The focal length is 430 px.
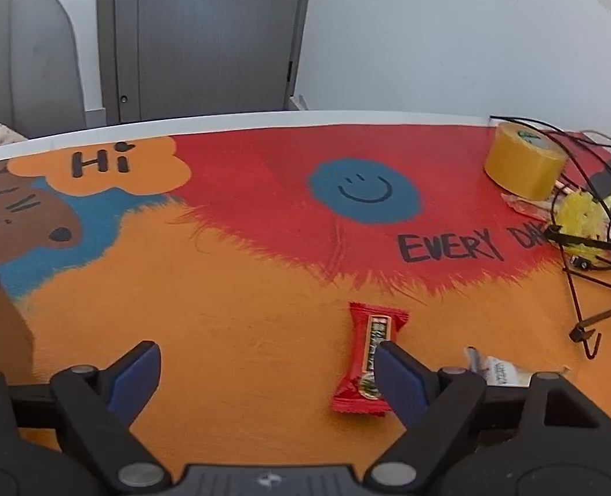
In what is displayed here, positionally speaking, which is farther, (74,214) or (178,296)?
(74,214)

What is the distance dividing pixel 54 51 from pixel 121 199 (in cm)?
53.6

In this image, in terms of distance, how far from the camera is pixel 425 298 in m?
0.269

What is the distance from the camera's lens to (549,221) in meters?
0.363

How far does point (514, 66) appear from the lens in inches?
31.11

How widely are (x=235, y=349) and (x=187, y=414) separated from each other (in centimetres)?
4.5

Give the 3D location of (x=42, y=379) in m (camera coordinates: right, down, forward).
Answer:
(-0.131, 0.067, 0.181)

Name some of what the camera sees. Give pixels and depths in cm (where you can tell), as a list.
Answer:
- yellow tape roll (525, 162): 36.7 cm
- white packet (505, 371)
- red snack bar (374, 327): 22.3 cm

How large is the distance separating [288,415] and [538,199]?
325 mm

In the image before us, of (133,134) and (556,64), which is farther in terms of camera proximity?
(556,64)

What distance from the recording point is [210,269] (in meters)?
0.258

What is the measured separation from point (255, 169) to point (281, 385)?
7.49 inches

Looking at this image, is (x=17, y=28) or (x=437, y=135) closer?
(x=437, y=135)

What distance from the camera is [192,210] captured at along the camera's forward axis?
0.966ft

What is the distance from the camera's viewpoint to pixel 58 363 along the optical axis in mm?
190

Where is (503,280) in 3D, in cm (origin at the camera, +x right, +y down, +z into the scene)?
(14.7, 2.4, 29.5)

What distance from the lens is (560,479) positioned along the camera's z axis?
5.4 centimetres

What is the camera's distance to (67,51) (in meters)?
0.616
